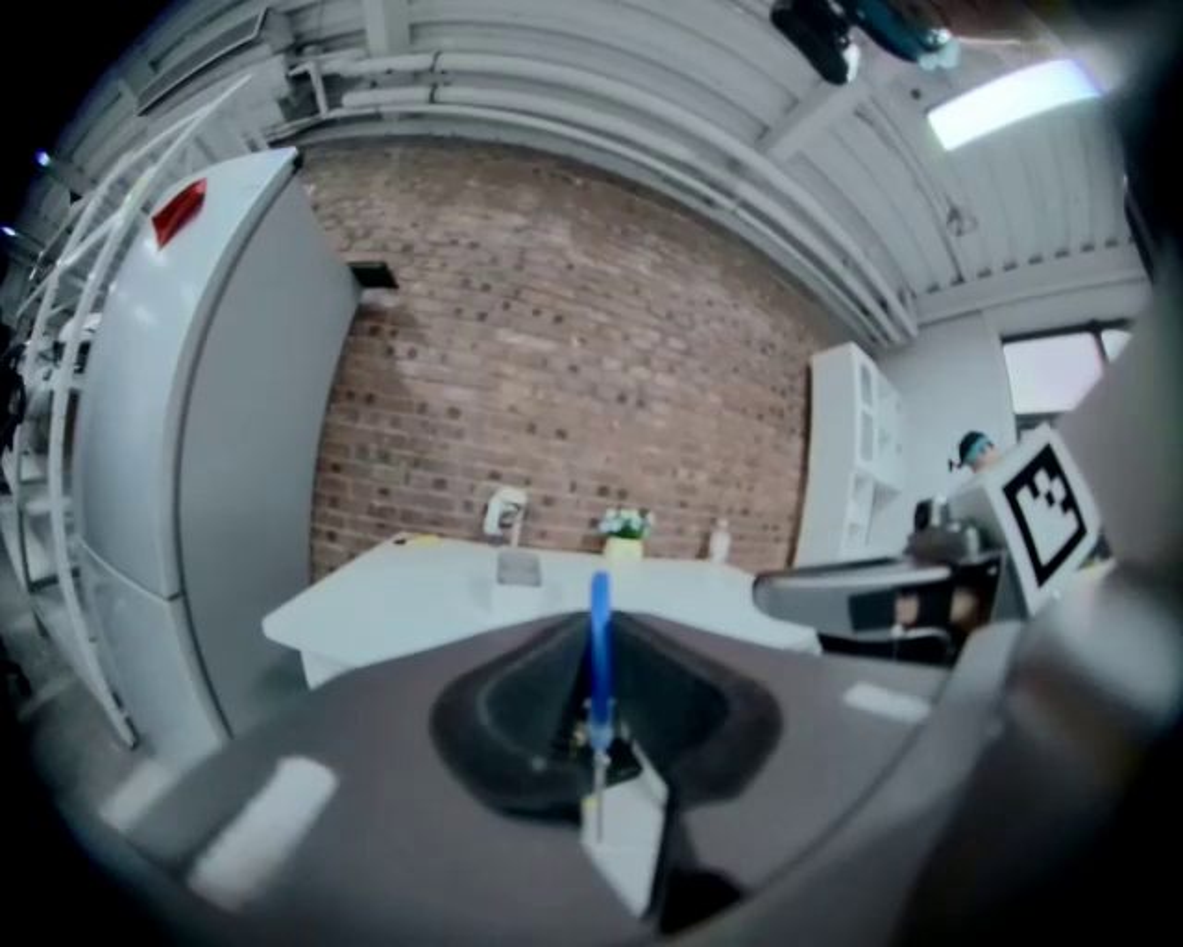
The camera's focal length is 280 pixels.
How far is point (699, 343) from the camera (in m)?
1.105
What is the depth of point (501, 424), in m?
0.868
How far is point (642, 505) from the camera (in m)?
1.027
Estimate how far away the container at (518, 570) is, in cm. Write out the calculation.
Physical span: about 8.4 cm
Opposite edges: (492, 586), (542, 586)
Span in pixels = 542 - 492 = 50 px
Depth = focal length * physical span / span in pixels = 280 * 8.4 / 50 = 47.0 cm
